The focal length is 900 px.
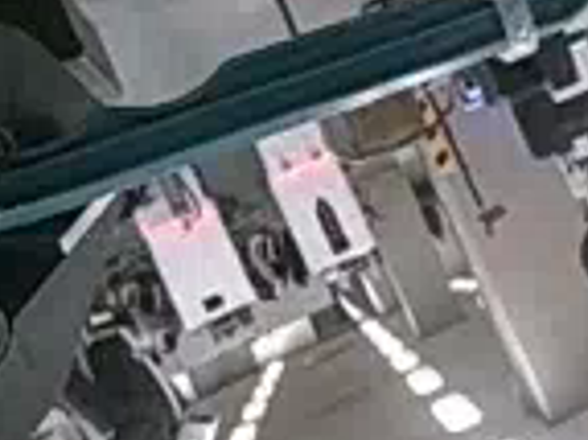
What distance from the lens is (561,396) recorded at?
17.520 feet

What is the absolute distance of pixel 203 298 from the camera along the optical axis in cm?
621.0

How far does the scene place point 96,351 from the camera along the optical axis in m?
2.53

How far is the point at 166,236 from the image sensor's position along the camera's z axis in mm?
6144

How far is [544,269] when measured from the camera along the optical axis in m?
5.23

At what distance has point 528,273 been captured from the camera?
522.8 cm

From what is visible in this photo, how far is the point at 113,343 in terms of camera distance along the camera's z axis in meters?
2.56
